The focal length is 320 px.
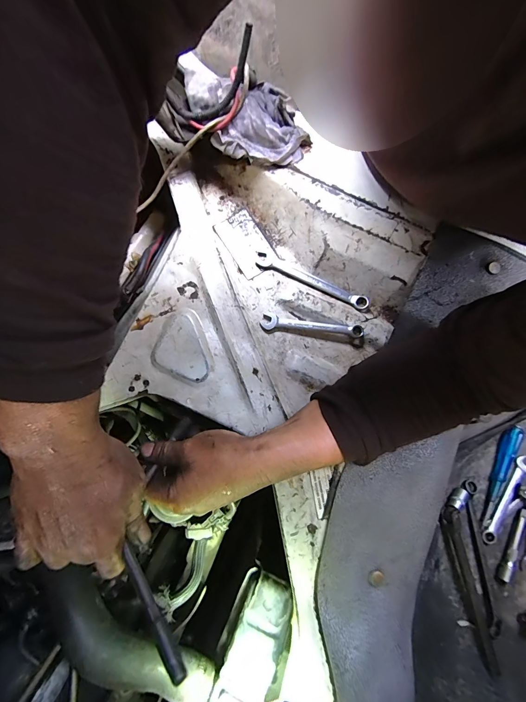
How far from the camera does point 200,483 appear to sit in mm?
298

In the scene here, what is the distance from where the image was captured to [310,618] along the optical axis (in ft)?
1.075

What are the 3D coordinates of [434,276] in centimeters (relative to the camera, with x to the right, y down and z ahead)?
(21.1, -9.1, 39.1)

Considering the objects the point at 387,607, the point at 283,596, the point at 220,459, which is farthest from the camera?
the point at 283,596

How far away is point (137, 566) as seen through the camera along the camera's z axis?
10.42 inches

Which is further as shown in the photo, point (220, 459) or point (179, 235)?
point (179, 235)

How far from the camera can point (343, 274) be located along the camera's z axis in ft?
1.356

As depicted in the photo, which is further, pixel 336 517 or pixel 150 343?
pixel 150 343

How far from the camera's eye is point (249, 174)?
413 millimetres

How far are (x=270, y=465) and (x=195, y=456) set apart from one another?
0.072 meters

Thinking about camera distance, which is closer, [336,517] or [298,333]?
[336,517]

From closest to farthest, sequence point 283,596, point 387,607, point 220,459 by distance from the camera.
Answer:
point 220,459, point 387,607, point 283,596

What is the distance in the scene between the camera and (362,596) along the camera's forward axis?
0.335 meters

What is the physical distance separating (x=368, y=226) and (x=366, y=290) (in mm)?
78

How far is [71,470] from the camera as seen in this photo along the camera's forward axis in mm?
230

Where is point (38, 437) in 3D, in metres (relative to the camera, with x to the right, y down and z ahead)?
(-0.148, 0.057, 0.210)

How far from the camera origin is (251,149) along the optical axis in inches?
15.29

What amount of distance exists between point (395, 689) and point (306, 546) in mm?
144

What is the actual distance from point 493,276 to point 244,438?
35.7cm

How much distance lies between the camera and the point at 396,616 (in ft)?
1.092

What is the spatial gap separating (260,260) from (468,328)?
0.825 feet

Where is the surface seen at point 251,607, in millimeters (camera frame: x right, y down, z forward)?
(-13, 297, 368)

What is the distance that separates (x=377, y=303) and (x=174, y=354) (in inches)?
10.58
